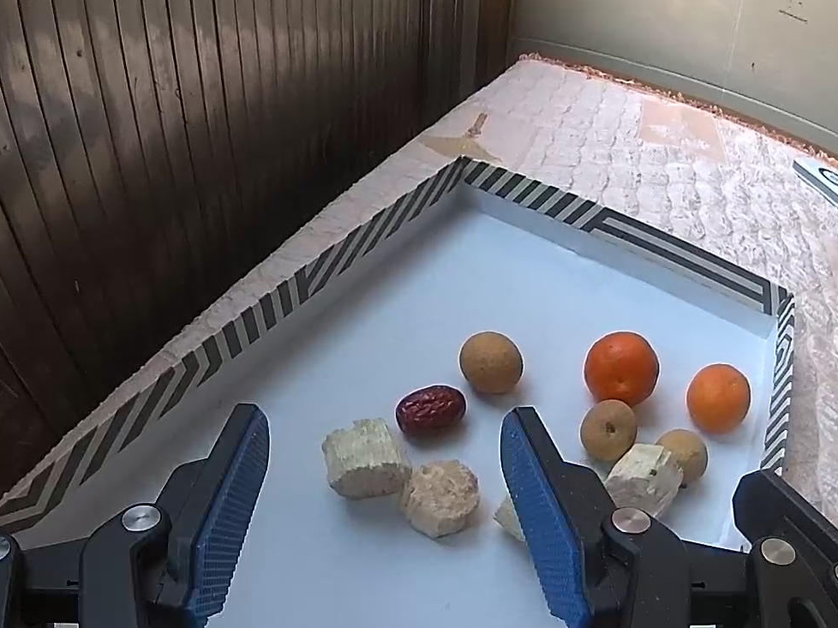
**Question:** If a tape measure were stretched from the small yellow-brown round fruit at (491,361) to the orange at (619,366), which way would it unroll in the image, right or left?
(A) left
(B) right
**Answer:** (B)

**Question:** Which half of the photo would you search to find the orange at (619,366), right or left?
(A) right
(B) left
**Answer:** (A)

